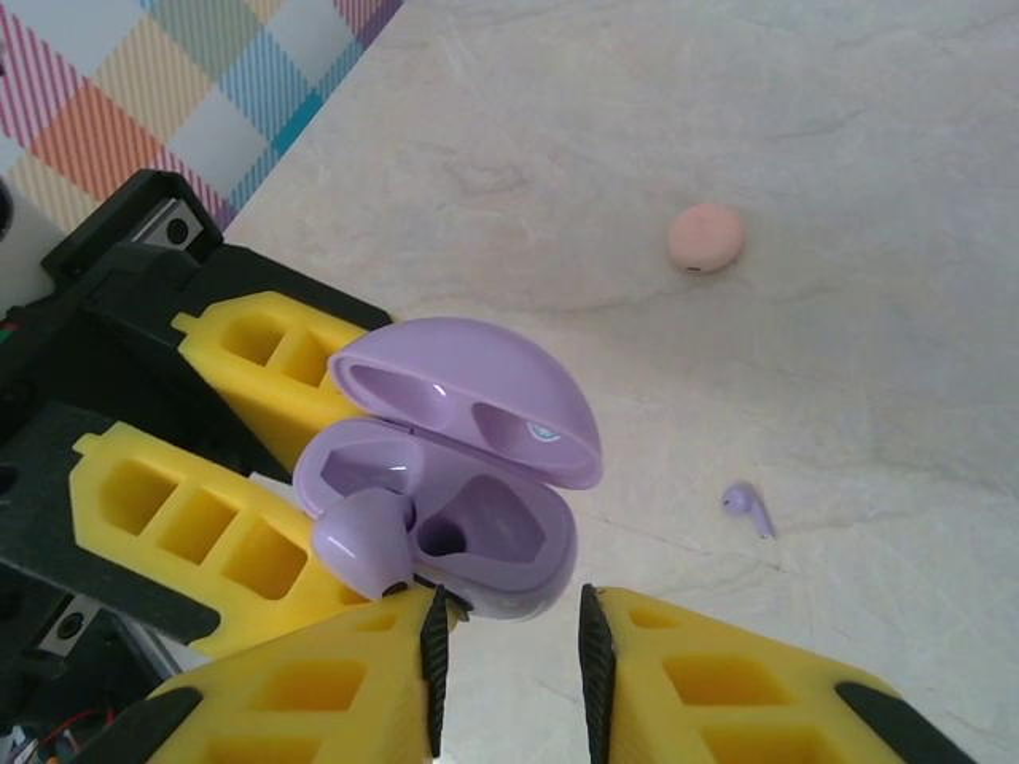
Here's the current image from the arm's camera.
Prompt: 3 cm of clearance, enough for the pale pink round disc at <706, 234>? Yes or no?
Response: No

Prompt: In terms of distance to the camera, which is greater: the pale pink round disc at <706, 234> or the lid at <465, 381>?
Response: The pale pink round disc

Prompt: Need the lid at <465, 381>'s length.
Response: 4.0 cm

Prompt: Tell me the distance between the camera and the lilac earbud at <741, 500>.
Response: 34.3 cm

